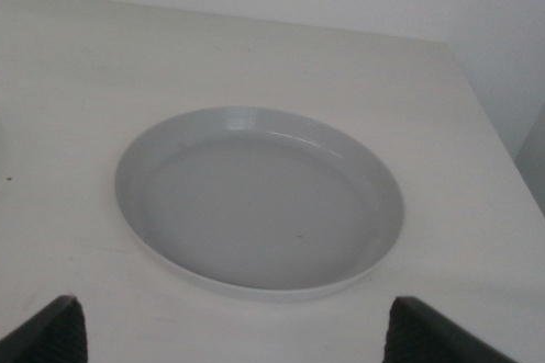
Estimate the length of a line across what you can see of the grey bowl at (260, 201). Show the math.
Actual size ~ 17.7 cm
Edges: (115, 182), (401, 224)
Apparent size = sqrt((401 - 115)**2 + (224 - 182)**2) = 289 px
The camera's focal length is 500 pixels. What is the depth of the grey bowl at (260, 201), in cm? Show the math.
Distance from the camera = focal length * actual size / apparent size = 500 * 17.7 / 289 = 30.6 cm
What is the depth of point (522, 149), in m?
0.623
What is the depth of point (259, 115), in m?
0.383
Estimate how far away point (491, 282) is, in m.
0.287
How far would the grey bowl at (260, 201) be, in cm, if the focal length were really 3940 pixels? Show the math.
Distance from the camera = focal length * actual size / apparent size = 3940 * 17.7 / 289 = 241.3 cm
